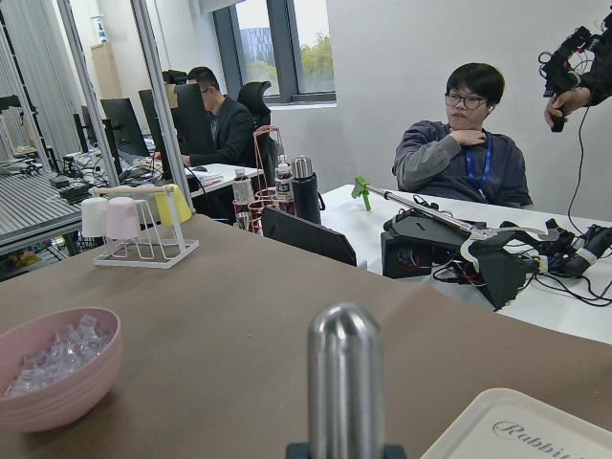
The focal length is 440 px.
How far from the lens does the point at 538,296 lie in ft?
2.922

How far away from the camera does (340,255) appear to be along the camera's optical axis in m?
0.950

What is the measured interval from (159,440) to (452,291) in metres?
0.658

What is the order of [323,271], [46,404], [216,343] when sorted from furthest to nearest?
[323,271], [216,343], [46,404]

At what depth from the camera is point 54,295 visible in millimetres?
965

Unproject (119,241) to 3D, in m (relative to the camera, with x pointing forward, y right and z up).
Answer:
(1.183, -0.503, -0.036)

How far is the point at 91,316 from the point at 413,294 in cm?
52.2

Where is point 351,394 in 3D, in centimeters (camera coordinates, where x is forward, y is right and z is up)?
(11.8, 1.2, -4.4)

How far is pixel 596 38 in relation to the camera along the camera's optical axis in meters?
1.024

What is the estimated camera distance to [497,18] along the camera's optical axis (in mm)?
2118

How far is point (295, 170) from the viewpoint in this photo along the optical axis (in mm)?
1280

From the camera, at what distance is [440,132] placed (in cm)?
177.6

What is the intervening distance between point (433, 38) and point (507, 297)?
1946 millimetres

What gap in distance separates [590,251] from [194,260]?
0.850 metres

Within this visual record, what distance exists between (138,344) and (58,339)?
4.83 inches

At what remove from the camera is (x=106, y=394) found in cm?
63.2

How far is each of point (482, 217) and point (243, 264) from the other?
731mm

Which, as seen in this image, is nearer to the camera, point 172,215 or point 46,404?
point 46,404

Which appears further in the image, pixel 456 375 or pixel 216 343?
pixel 216 343

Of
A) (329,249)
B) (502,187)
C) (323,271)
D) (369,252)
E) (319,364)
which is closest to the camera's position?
(319,364)

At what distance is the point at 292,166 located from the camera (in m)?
1.283

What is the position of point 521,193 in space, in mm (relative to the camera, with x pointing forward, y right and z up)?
(1683, 816, 131)

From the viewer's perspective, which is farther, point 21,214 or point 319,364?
point 21,214
